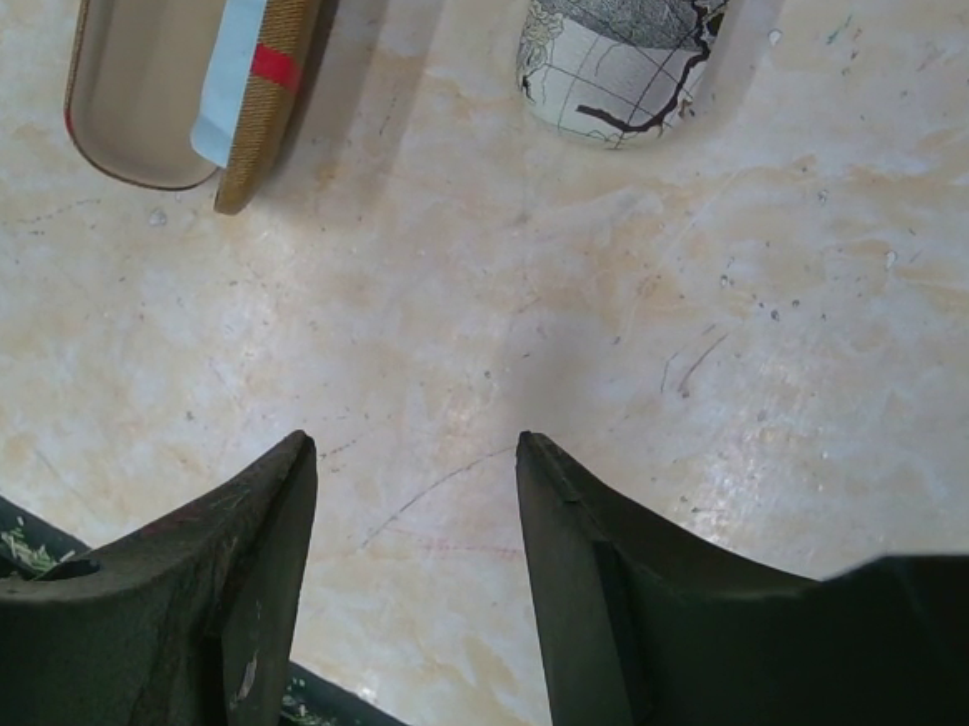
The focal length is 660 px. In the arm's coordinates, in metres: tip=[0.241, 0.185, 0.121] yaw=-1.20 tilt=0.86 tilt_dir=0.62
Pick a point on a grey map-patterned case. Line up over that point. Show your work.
Grey map-patterned case: at (623, 24)
Spot straight below the gripper: (500, 393)
Gap right in the image ~ 0.044 m
Gap up in the image ~ 0.118 m
Image right, in the arm's axes = (cos(yaw), sin(yaw)) = (cos(-1.20), sin(-1.20)) = (0.362, -0.932)
Image up, in the arm's axes = (-sin(yaw), cos(yaw)) = (0.932, 0.362)
Move = gap right * image right + gap up * image up = 0.044 * (0.362, -0.932) + 0.118 * (0.932, 0.362) = (0.126, 0.002) m
Target = tip + move = (0.241, 0.185) + (0.126, 0.002) = (0.367, 0.187) m
Length of the move = sqrt(0.126**2 + 0.002**2) = 0.126 m
Already lined up (within 0.02 m)? 0.126 >= 0.02, so no
